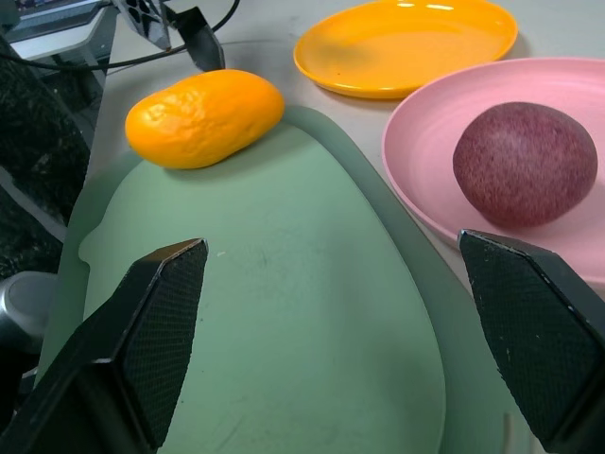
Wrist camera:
(1) Looking at this photo, what's the depth of the spot at pixel column 590, row 216? No need to be exact. Don't use digits.
Solution: nineteen centimetres
(2) depth check: the spot at pixel column 398, row 384 vs the spot at pixel column 115, row 375, which is farther
Solution: the spot at pixel column 398, row 384
(3) What's the distance to the spot at pixel column 485, row 242 from the camera position? No need to be exact. Don't use digits.
Solution: nine centimetres
(4) please estimate depth for the spot at pixel column 473, row 46
No need to be exact. Don't use digits.
Solution: thirty-three centimetres
